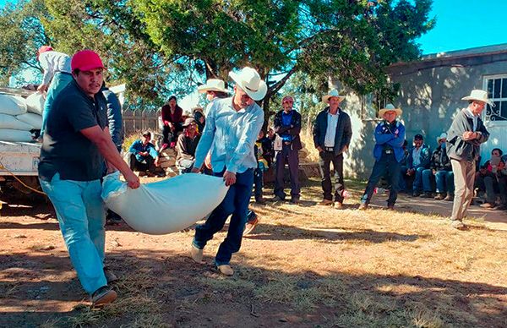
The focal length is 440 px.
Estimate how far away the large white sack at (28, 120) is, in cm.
645.7
